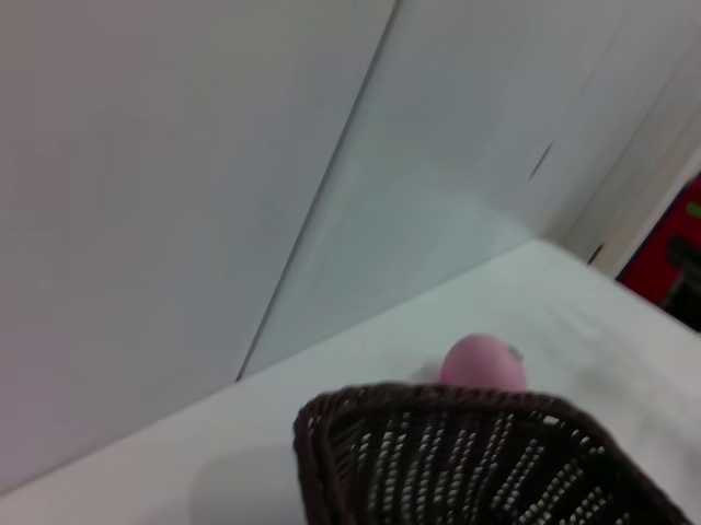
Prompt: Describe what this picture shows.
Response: A dark brown woven basket and a round pink object sit on a white surface beside pale panels, with something red at the right edge.

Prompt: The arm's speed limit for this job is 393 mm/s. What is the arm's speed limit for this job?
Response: The arm's speed limit is 393 mm/s.

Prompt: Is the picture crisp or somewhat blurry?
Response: The picture is somewhat blurry.

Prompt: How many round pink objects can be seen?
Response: There is one round pink object.

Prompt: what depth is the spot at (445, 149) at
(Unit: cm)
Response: approx. 48.0 centimeters

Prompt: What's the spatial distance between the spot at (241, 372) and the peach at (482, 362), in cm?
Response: approx. 17.8 centimeters

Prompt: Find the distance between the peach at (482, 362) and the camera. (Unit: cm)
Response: approx. 49.5 centimeters

